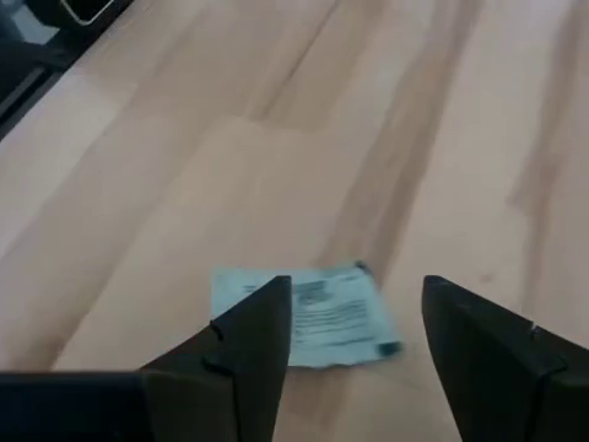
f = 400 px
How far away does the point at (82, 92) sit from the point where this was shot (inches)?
8.0
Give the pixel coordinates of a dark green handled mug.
Dark green handled mug not visible
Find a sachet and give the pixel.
(306, 318)
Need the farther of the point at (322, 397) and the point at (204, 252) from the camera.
point at (204, 252)
